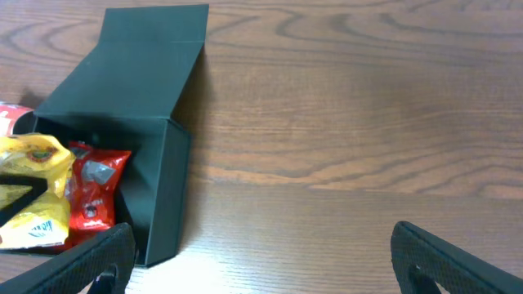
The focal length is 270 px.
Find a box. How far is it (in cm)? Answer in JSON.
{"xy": [108, 109], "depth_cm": 35.5}
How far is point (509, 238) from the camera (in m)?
0.331
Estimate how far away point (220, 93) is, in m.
0.427
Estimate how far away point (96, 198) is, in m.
0.368
